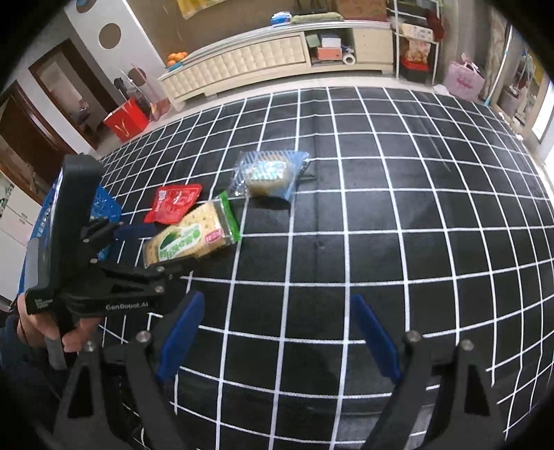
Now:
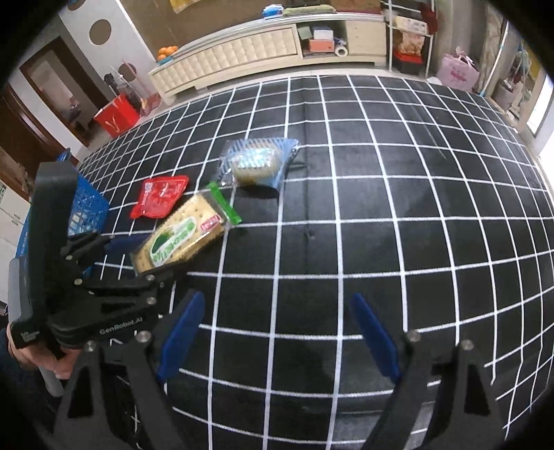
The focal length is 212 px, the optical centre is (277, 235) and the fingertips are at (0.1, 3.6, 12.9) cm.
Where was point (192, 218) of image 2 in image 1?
[199, 225]
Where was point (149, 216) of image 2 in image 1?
[162, 222]
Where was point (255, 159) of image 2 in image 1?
[268, 172]
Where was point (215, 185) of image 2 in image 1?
[225, 194]
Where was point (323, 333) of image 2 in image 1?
[330, 338]
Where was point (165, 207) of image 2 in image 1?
[178, 214]
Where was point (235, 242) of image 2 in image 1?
[247, 251]
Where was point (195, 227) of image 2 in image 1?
[200, 235]
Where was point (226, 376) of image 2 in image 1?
[235, 377]
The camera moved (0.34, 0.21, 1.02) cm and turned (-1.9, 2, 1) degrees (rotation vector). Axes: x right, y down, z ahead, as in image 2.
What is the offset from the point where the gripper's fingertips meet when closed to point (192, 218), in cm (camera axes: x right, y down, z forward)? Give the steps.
Same point in image 1: (199, 225)
Lens distortion: small
With the camera's turn undone = (199, 225) rotated by (1.9, -2, -1) degrees = (190, 219)
Shift in x = 190 − 192 = -2 px, too small to triangulate
Depth by eye ≈ 19.6 cm
Right of the camera ≈ -8.3 cm
Down from the camera ≈ -1.6 cm
Offset = (right, down, depth) − fingertips = (-8.3, -1.6, 19.6) − (0.1, 3.6, 12.9) = (-8.4, -5.2, 6.7) cm
Between the fingers? no
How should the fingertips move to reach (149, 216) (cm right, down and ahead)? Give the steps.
Same point in image 1: (162, 222)
Lens distortion: too large to triangulate
Depth by eye ≈ 22.6 cm
Right of the camera ≈ -15.8 cm
Down from the camera ≈ -2.3 cm
Offset = (right, down, depth) − fingertips = (-15.8, -2.3, 22.6) − (0.1, 3.6, 12.9) = (-15.9, -5.9, 9.7) cm
Between the fingers? no
